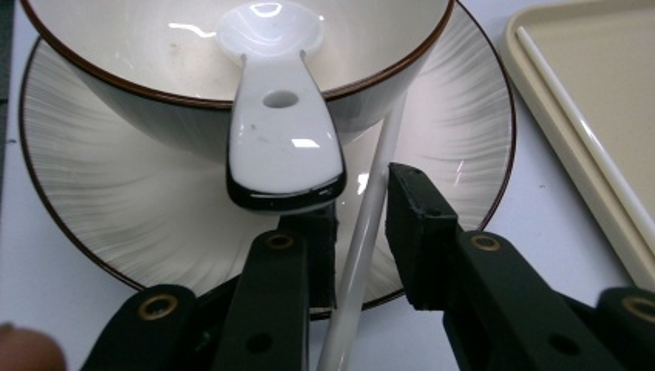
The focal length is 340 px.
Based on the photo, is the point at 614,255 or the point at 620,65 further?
the point at 620,65

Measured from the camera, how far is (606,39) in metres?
0.204

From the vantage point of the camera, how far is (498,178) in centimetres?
12.2

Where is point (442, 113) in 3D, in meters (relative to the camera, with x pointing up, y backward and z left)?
(0.033, -0.154, -0.053)

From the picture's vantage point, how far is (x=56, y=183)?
0.341 feet

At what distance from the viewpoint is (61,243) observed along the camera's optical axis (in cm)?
12.5

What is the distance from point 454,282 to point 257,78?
59 millimetres

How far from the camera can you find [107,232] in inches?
4.09

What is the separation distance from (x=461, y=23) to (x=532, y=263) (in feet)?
0.369

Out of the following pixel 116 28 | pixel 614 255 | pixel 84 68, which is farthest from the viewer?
pixel 614 255

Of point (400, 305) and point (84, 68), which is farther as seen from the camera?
point (400, 305)

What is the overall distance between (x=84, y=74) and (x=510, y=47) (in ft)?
0.619

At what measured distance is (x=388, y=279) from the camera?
96mm

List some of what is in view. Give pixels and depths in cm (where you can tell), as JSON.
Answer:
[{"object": "white ceramic spoon", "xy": [281, 146], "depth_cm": 5.2}, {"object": "plate", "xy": [116, 192], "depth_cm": 11.9}, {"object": "bowl", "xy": [153, 47]}, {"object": "white chopstick", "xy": [385, 158]}]

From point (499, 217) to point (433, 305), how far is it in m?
0.091

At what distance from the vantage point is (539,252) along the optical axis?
0.146 meters

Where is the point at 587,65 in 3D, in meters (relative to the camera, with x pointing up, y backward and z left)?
(0.070, -0.193, -0.151)

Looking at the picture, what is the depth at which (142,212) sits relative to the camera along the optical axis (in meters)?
0.118
